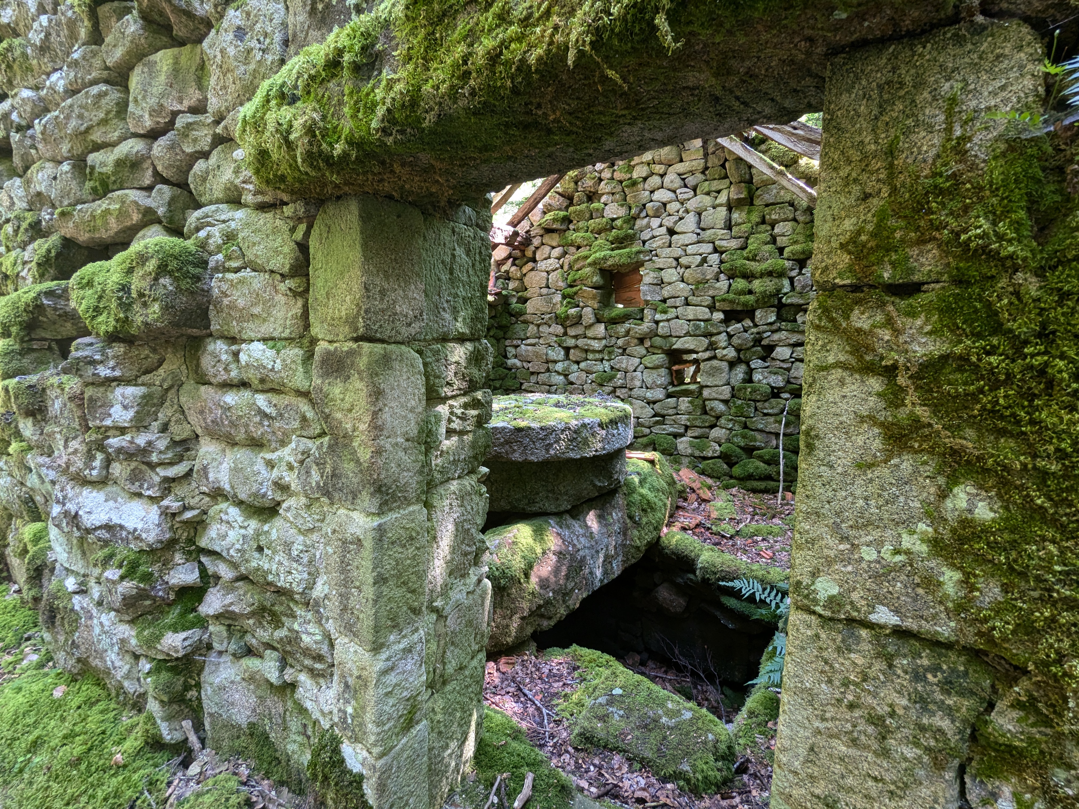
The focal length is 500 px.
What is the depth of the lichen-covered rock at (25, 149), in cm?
256.4
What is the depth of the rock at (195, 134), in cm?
183.5
